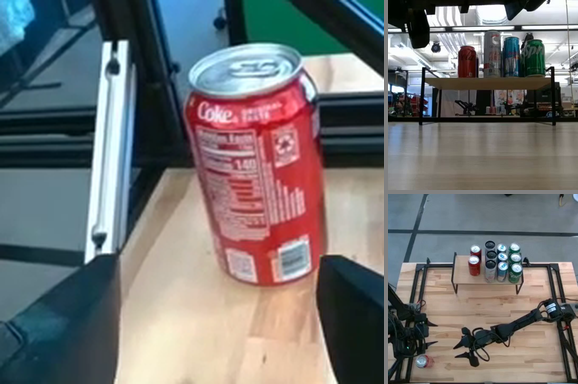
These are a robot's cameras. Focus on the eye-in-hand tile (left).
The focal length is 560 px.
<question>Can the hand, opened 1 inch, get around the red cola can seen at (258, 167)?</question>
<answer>No.</answer>
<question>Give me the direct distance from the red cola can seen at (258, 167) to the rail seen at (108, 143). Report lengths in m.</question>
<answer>0.144 metres</answer>
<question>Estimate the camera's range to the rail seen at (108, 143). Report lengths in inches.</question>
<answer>The camera is 14.6 inches from the rail seen at (108, 143).</answer>
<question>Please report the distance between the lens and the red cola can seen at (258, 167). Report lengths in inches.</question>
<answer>That's 10.1 inches.</answer>
